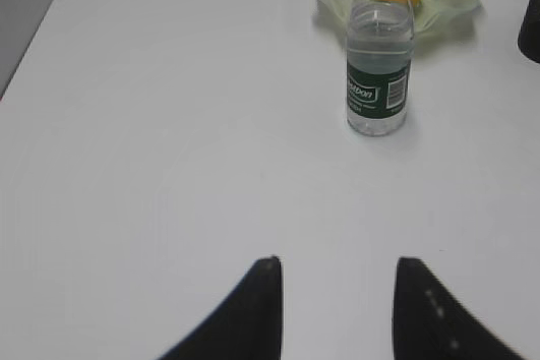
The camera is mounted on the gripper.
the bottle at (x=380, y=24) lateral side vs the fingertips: Right
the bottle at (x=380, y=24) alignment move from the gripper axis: Right by 4 cm and up by 3 cm
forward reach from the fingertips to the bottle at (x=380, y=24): 32 cm
